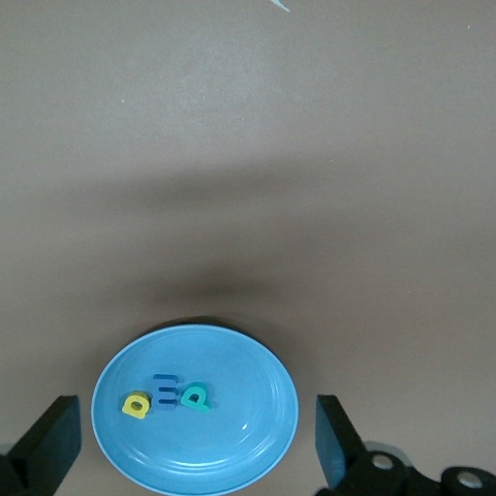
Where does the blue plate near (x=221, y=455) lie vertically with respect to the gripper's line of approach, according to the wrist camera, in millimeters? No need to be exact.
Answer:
172 mm down
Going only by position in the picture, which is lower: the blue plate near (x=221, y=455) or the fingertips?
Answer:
the blue plate near (x=221, y=455)
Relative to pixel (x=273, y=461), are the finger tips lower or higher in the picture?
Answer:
higher
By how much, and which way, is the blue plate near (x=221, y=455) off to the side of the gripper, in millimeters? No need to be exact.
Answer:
7 mm to the right
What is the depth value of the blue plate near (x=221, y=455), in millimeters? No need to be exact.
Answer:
417 mm
